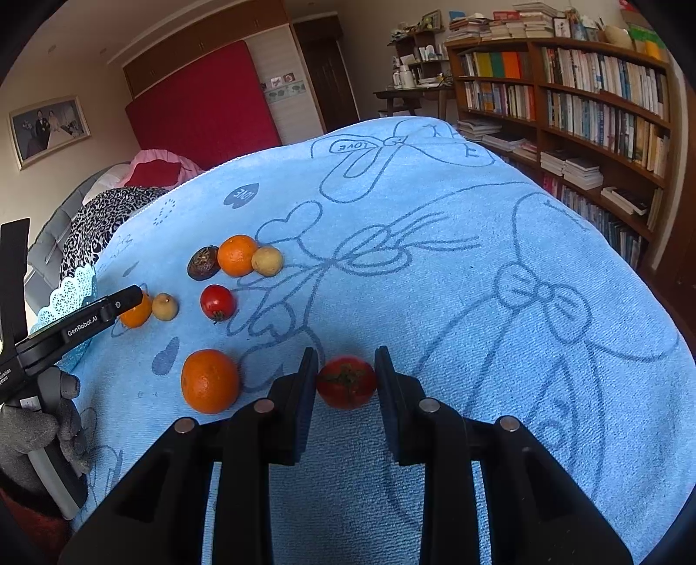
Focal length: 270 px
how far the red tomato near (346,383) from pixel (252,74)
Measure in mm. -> 3679 millimetres
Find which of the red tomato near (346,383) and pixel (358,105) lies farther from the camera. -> pixel (358,105)
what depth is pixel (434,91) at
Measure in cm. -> 153.2 centimetres
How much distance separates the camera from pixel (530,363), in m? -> 0.112 metres
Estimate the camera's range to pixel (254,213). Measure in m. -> 0.310 metres
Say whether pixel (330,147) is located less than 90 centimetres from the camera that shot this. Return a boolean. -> true
